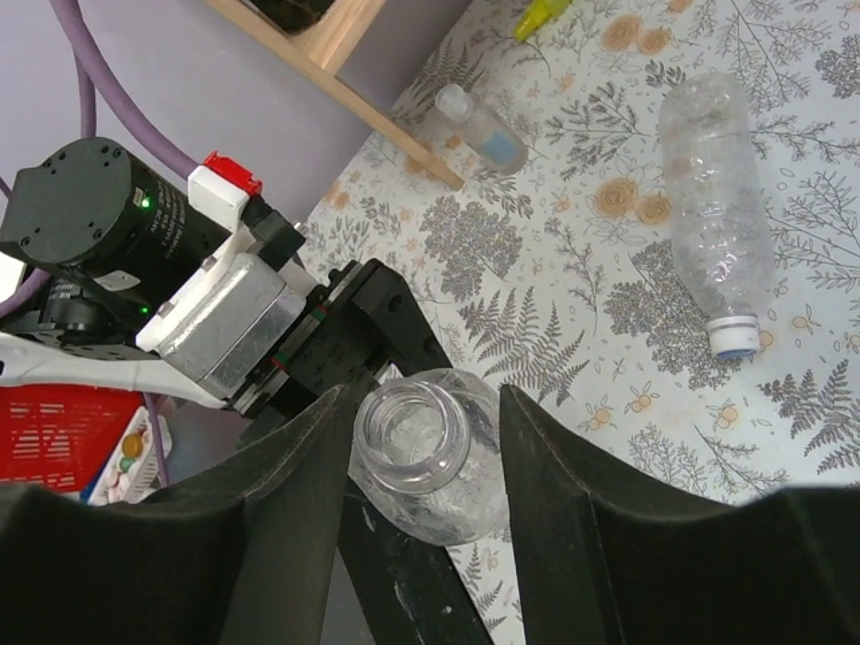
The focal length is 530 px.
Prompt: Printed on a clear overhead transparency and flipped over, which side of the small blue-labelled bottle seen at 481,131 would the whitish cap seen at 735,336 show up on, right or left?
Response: left

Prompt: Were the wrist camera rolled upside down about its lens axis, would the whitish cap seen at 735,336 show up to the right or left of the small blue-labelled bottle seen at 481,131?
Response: left

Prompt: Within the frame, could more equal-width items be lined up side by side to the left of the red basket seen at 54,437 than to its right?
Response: no

